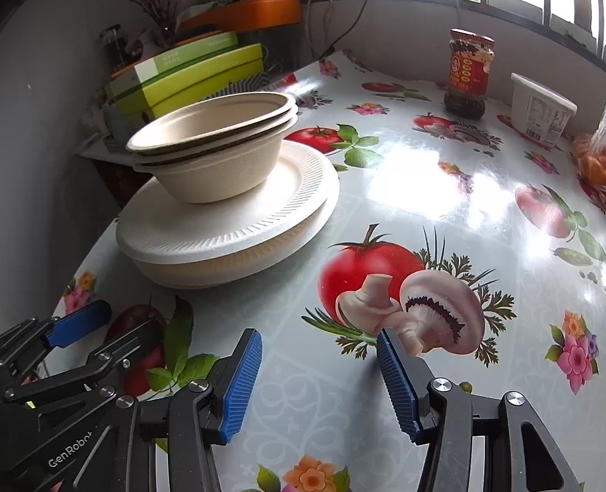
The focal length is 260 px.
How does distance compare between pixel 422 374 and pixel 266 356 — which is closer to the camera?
pixel 422 374

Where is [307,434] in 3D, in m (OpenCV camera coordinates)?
(0.001, 0.087, 0.099)

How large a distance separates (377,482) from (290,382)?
6.7 cm

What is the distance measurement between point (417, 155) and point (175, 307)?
0.247m

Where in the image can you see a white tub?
(540, 109)

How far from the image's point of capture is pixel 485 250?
0.148 metres

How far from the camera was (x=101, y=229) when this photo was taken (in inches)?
33.24

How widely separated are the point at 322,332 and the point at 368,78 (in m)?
0.501

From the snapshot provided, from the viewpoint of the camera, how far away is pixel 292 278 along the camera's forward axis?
15.8cm

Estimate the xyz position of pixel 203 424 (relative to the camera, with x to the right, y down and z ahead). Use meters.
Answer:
(-0.031, 0.052, 0.061)

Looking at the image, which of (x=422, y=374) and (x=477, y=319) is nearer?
(x=422, y=374)

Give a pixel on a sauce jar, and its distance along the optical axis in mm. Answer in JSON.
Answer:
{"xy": [467, 77], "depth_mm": 252}

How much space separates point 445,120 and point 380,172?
0.587ft

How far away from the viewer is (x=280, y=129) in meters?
0.158

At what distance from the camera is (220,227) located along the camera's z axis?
165mm

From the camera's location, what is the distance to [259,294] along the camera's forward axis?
0.504ft

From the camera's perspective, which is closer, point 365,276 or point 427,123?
point 365,276

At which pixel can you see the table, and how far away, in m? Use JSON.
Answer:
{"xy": [446, 181], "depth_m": 0.199}

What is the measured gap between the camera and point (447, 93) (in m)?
0.302

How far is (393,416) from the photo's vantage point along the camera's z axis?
0.098m
